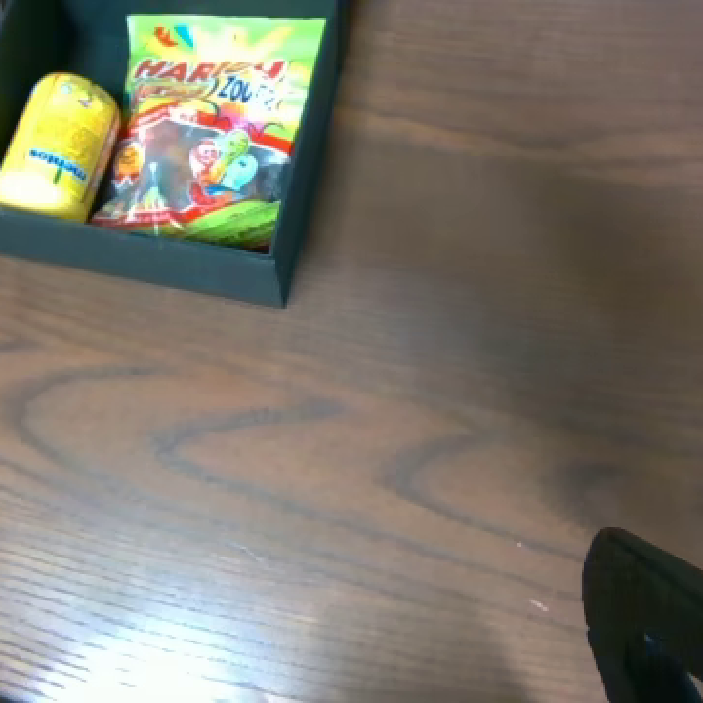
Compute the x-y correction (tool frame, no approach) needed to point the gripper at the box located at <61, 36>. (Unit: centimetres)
14.4 left and 8.7 up

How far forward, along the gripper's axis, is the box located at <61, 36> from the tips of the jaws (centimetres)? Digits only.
41.2

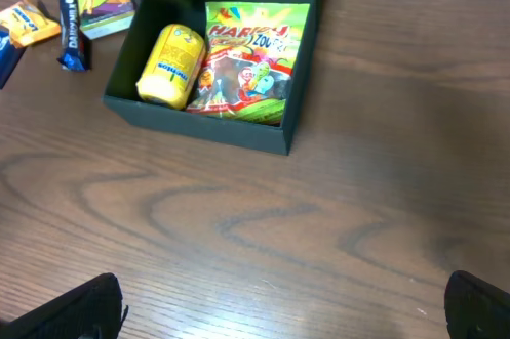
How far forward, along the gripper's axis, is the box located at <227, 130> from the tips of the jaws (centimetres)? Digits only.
27.2

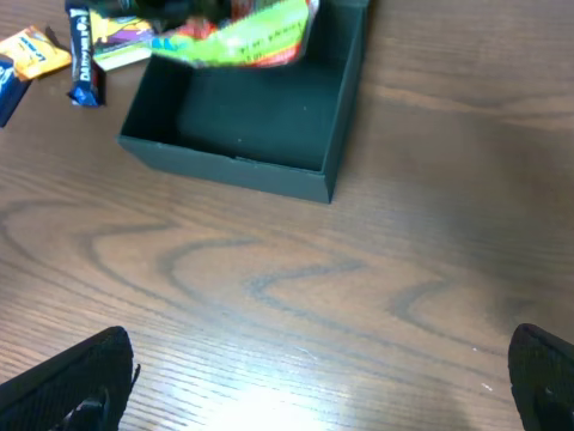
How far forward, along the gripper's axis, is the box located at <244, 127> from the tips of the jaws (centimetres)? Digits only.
36.0

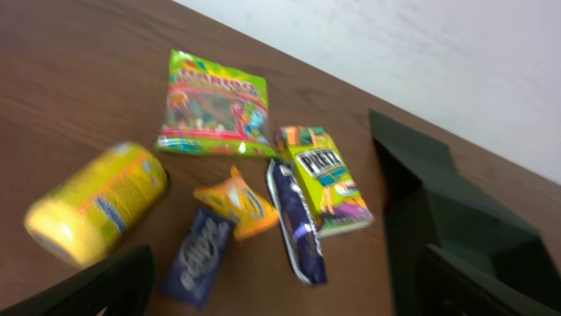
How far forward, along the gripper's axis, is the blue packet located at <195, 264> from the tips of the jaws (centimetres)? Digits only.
10.4

